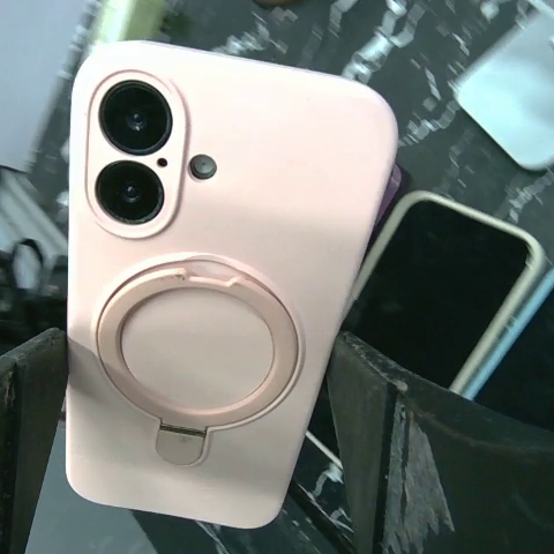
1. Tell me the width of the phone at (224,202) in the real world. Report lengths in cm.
around 7.1 centimeters
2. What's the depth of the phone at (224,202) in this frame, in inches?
around 4.6 inches
